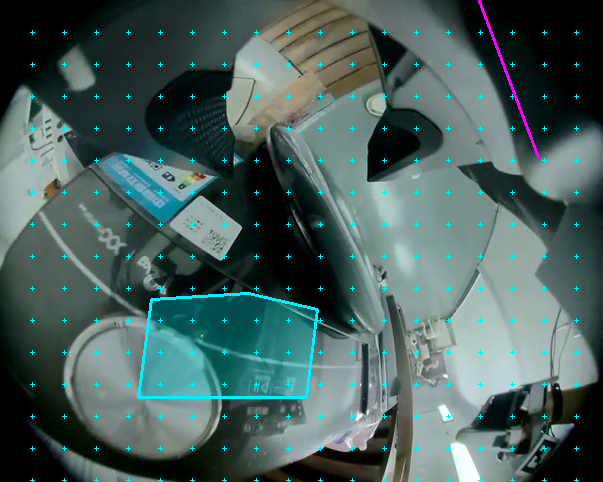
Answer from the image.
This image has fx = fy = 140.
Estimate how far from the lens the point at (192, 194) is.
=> 7.7 cm
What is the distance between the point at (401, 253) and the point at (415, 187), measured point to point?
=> 56.6 cm
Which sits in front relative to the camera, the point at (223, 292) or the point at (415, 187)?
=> The point at (223, 292)
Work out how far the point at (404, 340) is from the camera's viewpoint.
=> 111.9 cm
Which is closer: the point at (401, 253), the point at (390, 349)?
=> The point at (390, 349)
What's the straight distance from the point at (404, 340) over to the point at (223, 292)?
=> 179.0 cm
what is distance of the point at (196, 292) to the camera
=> 6.2 cm
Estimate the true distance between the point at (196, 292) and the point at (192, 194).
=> 6.3 cm
